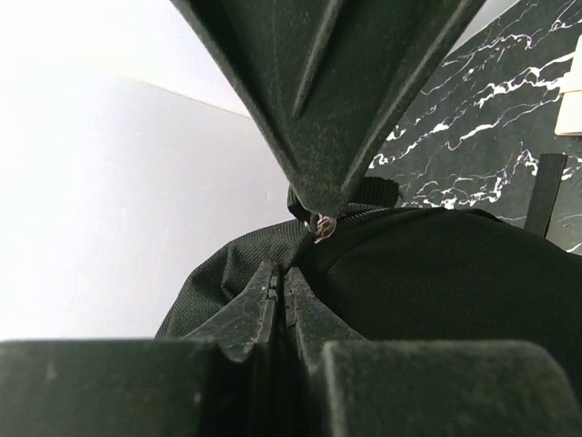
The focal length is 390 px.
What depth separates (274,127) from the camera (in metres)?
0.103

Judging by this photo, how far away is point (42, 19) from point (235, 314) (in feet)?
2.417

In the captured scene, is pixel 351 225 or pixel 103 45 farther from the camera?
pixel 103 45

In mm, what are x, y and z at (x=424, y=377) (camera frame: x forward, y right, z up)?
(31, 11, -13)

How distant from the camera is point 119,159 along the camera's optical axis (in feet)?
2.222

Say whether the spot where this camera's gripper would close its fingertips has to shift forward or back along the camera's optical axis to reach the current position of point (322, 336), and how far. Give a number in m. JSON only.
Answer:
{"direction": "back", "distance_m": 0.072}

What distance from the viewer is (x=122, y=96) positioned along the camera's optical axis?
71.0cm

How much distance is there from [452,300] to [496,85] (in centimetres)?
43.5

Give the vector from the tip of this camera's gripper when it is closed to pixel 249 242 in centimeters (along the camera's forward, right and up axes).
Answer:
(0.8, -1.3, 1.0)

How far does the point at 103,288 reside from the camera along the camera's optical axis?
2.004 feet

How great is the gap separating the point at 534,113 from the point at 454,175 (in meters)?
0.121

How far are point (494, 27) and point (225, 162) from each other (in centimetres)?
49.8

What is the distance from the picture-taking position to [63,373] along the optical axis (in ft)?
0.102

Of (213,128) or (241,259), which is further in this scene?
(213,128)

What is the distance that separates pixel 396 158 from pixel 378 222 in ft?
1.674

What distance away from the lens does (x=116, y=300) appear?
615 mm

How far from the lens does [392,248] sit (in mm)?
169

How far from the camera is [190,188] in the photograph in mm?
730

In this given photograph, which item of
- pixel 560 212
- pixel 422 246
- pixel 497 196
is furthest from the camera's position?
pixel 497 196

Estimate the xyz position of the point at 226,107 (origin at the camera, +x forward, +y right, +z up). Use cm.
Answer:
(81.1, -13.2, 22.8)

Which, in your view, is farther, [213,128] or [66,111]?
[213,128]

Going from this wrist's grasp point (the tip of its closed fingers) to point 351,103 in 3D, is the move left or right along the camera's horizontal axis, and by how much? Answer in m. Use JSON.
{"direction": "right", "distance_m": 0.018}

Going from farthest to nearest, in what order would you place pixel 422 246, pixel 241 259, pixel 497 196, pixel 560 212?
pixel 497 196 → pixel 560 212 → pixel 422 246 → pixel 241 259

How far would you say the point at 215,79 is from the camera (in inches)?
28.79

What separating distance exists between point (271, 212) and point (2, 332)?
0.481 meters

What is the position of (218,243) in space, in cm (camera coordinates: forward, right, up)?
(72.7, -13.4, -4.6)

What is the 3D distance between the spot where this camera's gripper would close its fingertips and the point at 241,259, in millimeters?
18
